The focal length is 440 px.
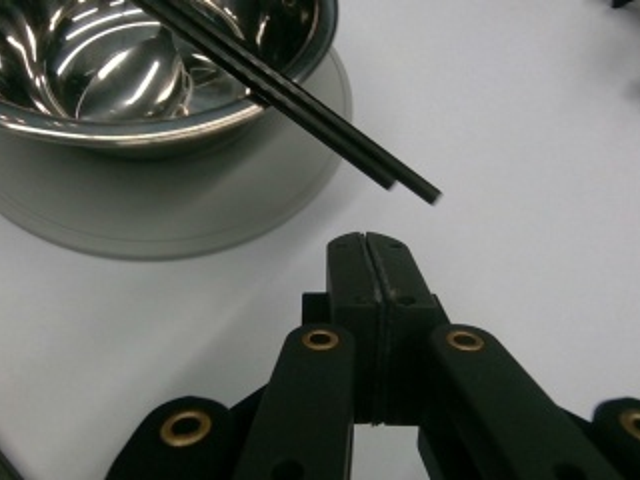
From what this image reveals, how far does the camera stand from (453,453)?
65 millimetres

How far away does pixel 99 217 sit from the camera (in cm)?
15.3

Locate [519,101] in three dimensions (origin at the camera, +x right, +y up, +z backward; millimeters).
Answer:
(103, 72, -222)

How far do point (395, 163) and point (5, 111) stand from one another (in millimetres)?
103

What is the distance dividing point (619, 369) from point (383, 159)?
0.13 meters

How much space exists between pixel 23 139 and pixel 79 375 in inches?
3.61

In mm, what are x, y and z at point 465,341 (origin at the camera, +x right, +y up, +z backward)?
(24, -17, -72)

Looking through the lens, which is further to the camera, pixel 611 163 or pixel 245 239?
pixel 611 163

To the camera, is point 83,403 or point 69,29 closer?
point 83,403

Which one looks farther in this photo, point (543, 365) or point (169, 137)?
point (543, 365)

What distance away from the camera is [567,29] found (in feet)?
0.84

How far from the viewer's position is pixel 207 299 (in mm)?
151

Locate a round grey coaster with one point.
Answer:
(151, 215)

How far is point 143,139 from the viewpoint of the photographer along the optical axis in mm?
118

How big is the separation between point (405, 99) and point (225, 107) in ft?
0.37

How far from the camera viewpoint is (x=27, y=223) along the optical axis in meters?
0.15

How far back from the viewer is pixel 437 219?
0.18 meters

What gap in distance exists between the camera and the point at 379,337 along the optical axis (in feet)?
0.26
